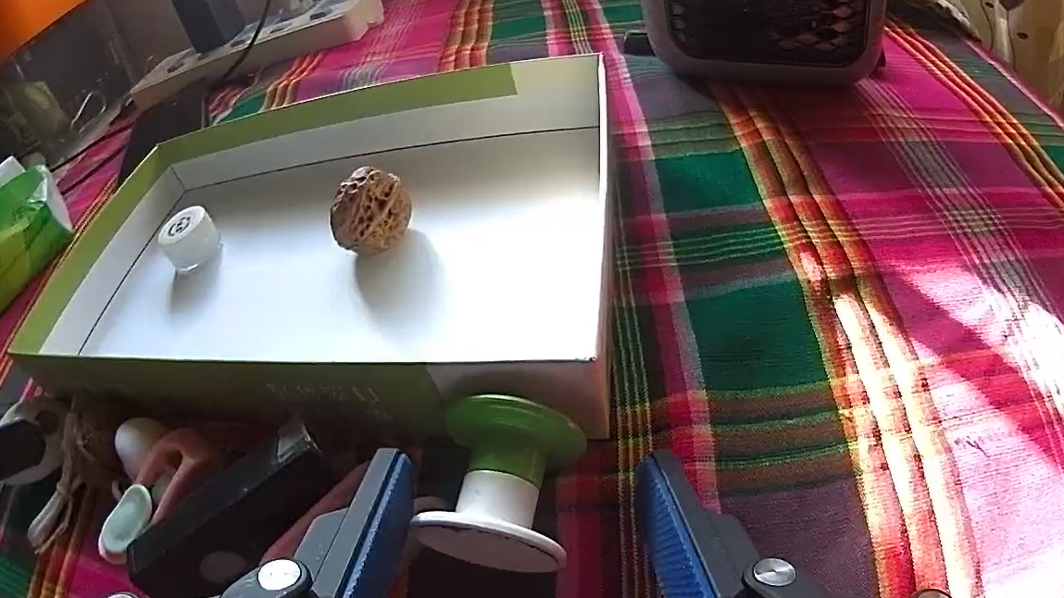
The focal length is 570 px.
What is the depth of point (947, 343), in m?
0.14
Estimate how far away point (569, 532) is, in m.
0.13
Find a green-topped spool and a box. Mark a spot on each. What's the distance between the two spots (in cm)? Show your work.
Green-topped spool: pixel (516, 436), depth ≈ 12.4 cm
Box: pixel (490, 298), depth ≈ 18.1 cm
Difference in the image plane ≈ 3.4 cm
Depth difference = 18.1 - 12.4 = 5.7 cm
Distance = sqrt(difference in the image plane^2 + depth difference^2) = sqrt(3.4^2 + 5.7^2) = 6.6 cm
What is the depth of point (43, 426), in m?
0.17
